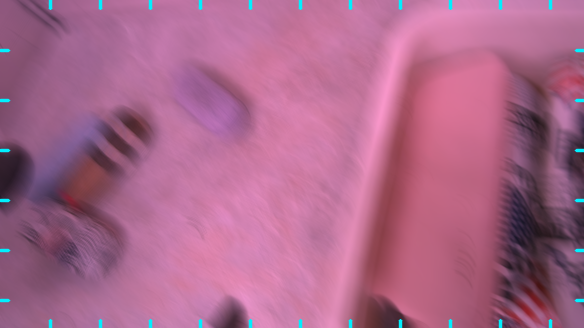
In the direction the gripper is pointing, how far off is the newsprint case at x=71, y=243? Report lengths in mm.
Roughly 236 mm
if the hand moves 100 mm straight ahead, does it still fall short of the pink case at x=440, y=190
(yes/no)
No
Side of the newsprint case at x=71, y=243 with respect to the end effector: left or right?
Left
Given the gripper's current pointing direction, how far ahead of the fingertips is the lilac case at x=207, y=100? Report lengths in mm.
Roughly 352 mm
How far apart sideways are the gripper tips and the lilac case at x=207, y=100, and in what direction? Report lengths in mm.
Left by 152 mm
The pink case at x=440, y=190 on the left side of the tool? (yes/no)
No
